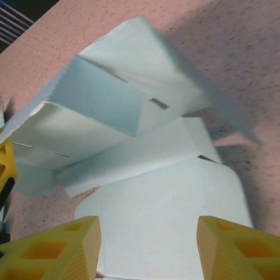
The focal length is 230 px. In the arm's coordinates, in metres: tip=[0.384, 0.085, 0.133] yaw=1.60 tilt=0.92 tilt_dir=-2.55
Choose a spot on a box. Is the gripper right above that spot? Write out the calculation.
Box: at (155, 198)
Going straight down, the gripper lands at: (232, 216)
Offset right in the picture ≈ -0.077 m
Offset up in the picture ≈ 0.017 m
Picture right, in the arm's axes = (cos(yaw), sin(yaw)) = (cos(1.60), sin(1.60)) = (-0.029, 1.000)
Picture up, in the arm's axes = (-sin(yaw), cos(yaw)) = (-1.000, -0.029)
Move = offset right × picture right + offset up × picture up = -0.077 × (-0.029, 1.000) + 0.017 × (-1.000, -0.029) = (-0.015, -0.077) m
Goal = tip + move = (0.384, 0.085) + (-0.015, -0.077) = (0.369, 0.008) m
Length of the move = √((-0.015)² + (-0.077)²) = 0.078 m
Lined up (within 0.02 m)? 0.078 ≥ 0.02, so no
